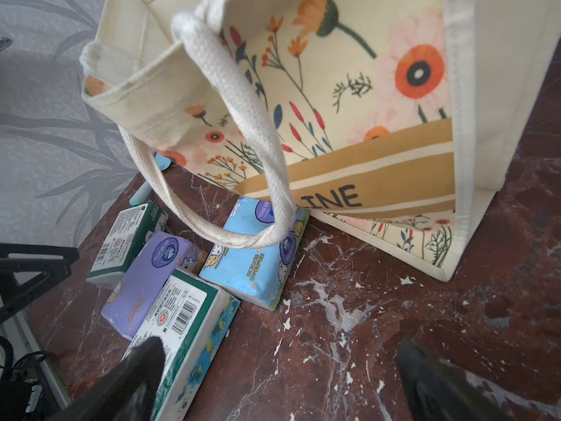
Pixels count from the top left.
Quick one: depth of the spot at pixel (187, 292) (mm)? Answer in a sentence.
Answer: The range from the camera to the spot at pixel (187, 292) is 291 mm.
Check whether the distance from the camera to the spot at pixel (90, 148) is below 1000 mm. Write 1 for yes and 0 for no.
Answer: 1
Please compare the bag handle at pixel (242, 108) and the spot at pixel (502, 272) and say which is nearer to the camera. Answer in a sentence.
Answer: Between the bag handle at pixel (242, 108) and the spot at pixel (502, 272), the one more in the foreground is the bag handle at pixel (242, 108).
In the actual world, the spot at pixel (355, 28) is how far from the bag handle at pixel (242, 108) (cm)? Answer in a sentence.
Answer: The distance from the spot at pixel (355, 28) to the bag handle at pixel (242, 108) is 7 cm.
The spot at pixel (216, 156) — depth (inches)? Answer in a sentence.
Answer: The range from the camera to the spot at pixel (216, 156) is 8 in.
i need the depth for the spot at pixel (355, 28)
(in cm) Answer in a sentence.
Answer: From where the picture was taken, the spot at pixel (355, 28) is about 12 cm away.
